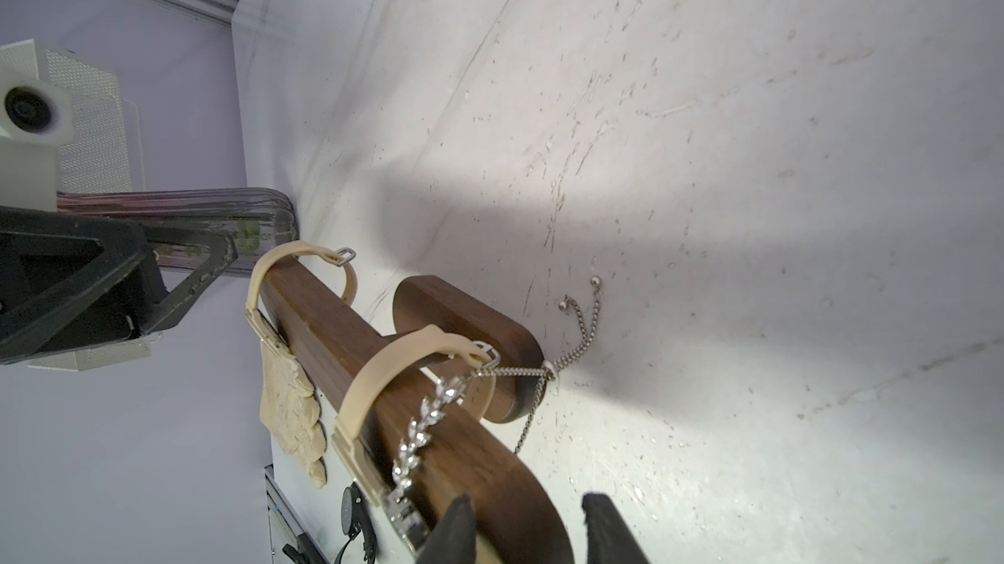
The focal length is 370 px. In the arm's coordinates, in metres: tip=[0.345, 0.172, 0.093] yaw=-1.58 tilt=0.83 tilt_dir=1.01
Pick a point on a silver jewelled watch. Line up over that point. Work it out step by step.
Silver jewelled watch: pixel (414, 445)
Where the gripper would land: (528, 516)
Offset right in the picture: about -0.036 m
Offset up in the picture: about 0.010 m
Picture right, in the arm's axes = (cos(yaw), sin(yaw)) = (cos(-1.58), sin(-1.58)) = (-0.009, -1.000)
Picture up, in the arm's axes = (-sin(yaw), cos(yaw)) = (1.000, -0.009)
Move = offset right * picture right + offset up * picture up = -0.036 * (-0.009, -1.000) + 0.010 * (1.000, -0.009) = (0.010, 0.036) m
Goal = tip + move = (0.345, 0.172) + (0.010, 0.036) = (0.355, 0.208) m
Length of the move = sqrt(0.010^2 + 0.036^2) = 0.037 m
Lined up already (within 0.02 m)? 0.037 >= 0.02, so no
